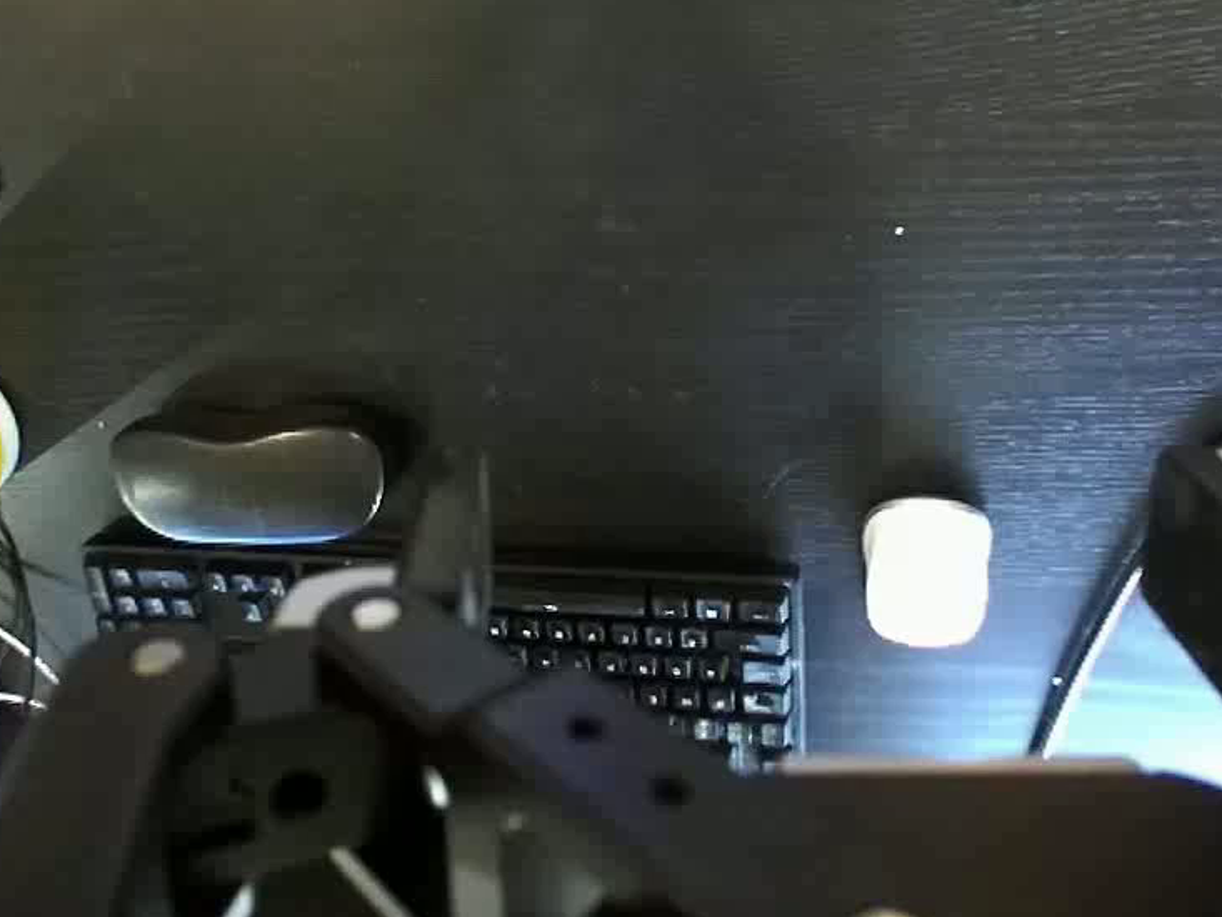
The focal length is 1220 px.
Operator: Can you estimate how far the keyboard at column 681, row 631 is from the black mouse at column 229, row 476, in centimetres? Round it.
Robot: 26 centimetres.
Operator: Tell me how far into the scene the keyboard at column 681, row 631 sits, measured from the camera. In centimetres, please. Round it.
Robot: 67 centimetres.
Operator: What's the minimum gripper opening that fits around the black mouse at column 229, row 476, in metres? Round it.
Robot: 0.07 metres.
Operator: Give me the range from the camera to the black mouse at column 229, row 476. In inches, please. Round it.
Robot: 27 inches.
